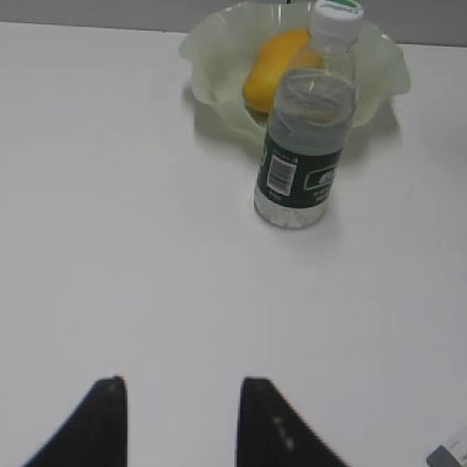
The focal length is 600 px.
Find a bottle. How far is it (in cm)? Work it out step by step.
Position in the image: (313, 109)
Edge pixels: (275, 101), (350, 123)
Apparent size = √((350 − 275)² + (123 − 101)²) = 78 px
Actual size ≈ 5.4 cm
Distance = focal length × actual size / apparent size = 600 × 5.4 / 78 = 41.5 cm
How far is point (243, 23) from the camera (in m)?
0.61
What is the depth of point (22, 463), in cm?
35.4
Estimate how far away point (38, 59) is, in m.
0.64
